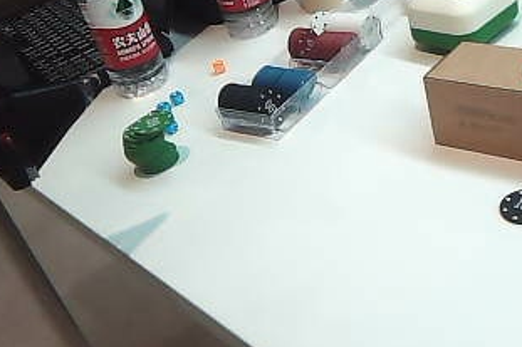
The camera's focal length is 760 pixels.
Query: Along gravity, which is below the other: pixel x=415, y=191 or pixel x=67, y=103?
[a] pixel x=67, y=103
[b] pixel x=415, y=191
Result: b
